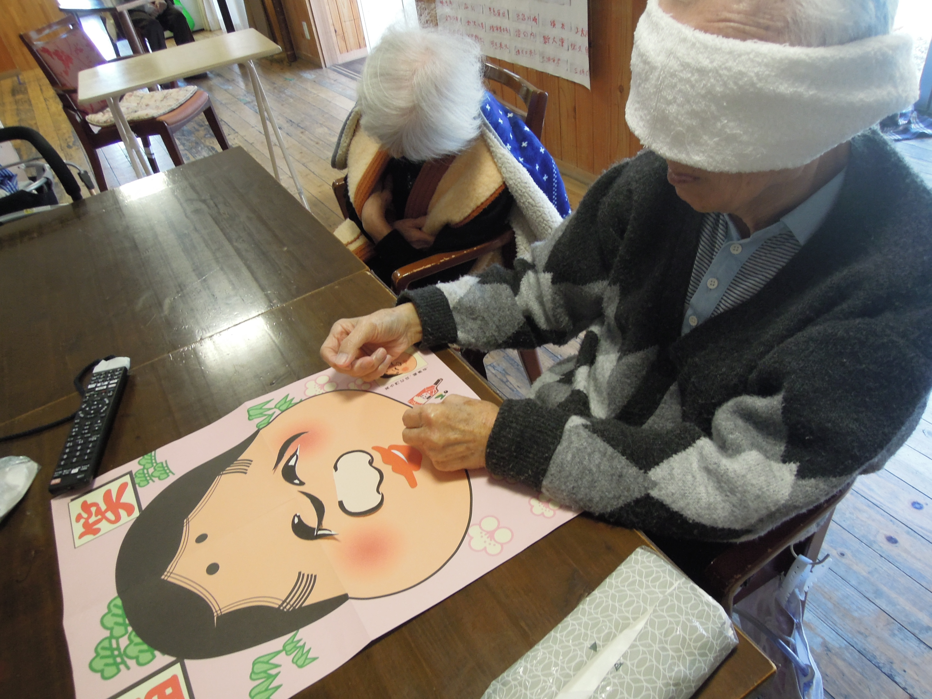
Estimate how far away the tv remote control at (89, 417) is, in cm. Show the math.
Edge pixels: (119, 357), (68, 490)
Real size across the line of sight ≈ 19.4 cm
Size in the image = √((119 - 68)² + (490 - 357)²) = 142 px
Focal length ≈ 650 px
Depth = focal length · real size / size in the image = 650 · 19.4 / 142 = 88.8 cm
